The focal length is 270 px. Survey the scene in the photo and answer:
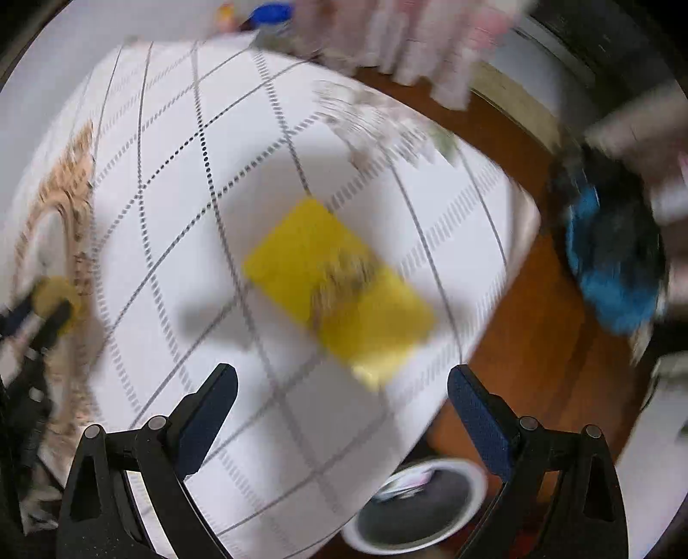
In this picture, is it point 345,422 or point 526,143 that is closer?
point 345,422

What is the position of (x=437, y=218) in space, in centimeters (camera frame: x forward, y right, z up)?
(15.1, 5.8, 4.5)

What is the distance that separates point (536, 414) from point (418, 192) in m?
0.887

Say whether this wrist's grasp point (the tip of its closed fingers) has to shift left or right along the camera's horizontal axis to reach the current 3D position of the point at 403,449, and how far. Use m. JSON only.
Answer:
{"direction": "right", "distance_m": 0.039}

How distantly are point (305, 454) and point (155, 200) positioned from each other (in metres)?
0.190

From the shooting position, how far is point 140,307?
13.6cm

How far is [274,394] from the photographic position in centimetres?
14.1

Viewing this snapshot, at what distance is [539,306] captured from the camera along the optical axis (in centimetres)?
63.1

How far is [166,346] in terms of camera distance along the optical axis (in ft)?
0.447

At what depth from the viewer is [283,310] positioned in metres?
0.143

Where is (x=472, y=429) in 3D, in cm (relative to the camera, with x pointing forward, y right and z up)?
(8.2, 4.9, -5.1)

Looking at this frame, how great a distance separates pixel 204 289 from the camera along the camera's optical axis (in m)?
0.140

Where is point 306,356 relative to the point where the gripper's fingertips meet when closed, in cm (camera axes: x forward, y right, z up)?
(1.4, -2.0, 0.1)

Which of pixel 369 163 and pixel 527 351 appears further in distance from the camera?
pixel 527 351

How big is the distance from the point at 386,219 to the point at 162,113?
0.194m

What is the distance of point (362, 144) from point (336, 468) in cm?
20.5

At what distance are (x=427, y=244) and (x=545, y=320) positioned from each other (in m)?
0.756

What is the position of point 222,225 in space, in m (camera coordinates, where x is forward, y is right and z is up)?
(0.141, -0.070, 0.040)

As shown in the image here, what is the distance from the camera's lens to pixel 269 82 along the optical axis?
0.144 metres

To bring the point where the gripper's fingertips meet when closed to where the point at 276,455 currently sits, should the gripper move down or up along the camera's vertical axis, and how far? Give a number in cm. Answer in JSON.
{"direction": "down", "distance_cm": 6.5}

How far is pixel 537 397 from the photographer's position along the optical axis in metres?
0.630

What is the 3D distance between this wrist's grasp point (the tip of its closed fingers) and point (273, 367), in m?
0.041

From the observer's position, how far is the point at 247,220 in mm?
142

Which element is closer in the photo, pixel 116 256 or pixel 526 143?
pixel 116 256

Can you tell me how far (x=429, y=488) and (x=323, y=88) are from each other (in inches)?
26.62
